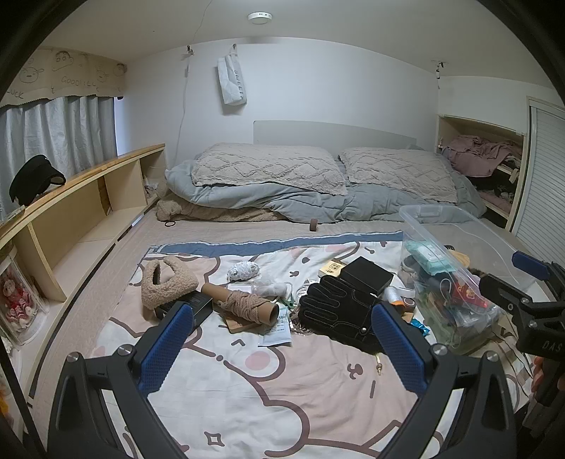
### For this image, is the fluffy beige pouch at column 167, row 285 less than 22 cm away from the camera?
No

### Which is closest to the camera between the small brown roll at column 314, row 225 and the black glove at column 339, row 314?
black glove

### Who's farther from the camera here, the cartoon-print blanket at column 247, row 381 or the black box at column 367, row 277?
black box

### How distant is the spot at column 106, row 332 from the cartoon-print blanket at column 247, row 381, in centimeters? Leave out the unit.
32.4

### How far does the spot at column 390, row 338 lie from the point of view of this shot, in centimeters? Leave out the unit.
8.6

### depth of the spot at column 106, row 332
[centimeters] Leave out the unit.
32.8

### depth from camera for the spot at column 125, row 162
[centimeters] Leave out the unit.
71.9

